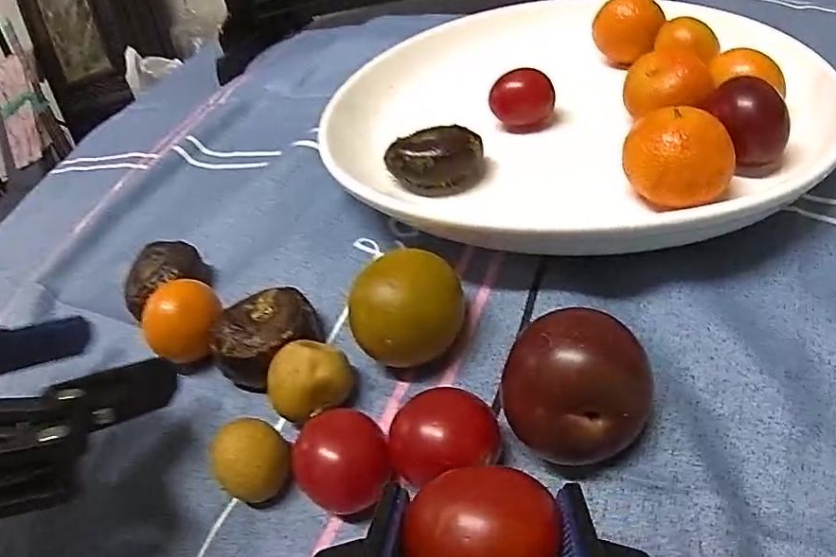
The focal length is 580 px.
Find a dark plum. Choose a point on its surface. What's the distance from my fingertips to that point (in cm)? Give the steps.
Where the fingertips would meet: pixel (487, 514), depth ≈ 12.9 cm
Dark plum: pixel (578, 384), depth ≈ 14.0 cm
Forward = object depth - fingertip depth = 14.0 - 12.9 = 1.1 cm
Right of the fingertips ≈ 2.2 cm
Down from the fingertips ≈ -2.9 cm
Straight-line distance = √(forward² + right² + down²) = √(1.1² + 2.2² + (-2.9)²) = 3.8 cm
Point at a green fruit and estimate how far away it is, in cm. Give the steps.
Pixel: (407, 308)
Edges: (353, 335), (461, 281)
Apparent size = √((461 - 353)² + (335 - 281)²) = 121 px
Actual size ≈ 3.8 cm
Distance = focal length · actual size / apparent size = 580 · 3.8 / 121 = 18.2 cm
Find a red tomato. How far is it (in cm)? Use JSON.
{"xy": [481, 538], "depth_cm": 10.3}
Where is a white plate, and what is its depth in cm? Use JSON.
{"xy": [822, 165], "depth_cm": 17.4}
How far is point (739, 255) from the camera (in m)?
0.198
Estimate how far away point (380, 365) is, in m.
0.201
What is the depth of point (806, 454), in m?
0.144
